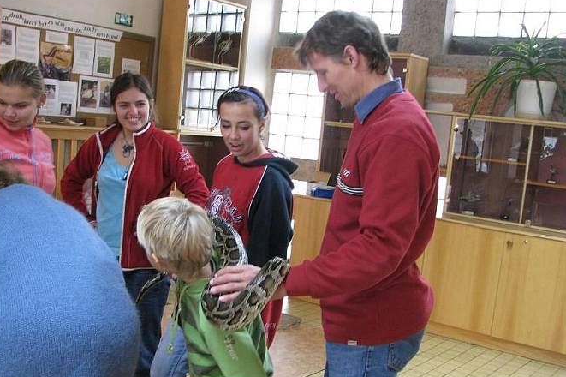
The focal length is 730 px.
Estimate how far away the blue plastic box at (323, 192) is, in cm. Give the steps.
Edges: (310, 189), (333, 193)
True span: about 21.0 cm
Apparent span = sqrt((333 - 310)^2 + (193 - 189)^2) = 23 px
Depth = focal length * true span / apparent span = 730 * 21.0 / 23 = 666.5 cm
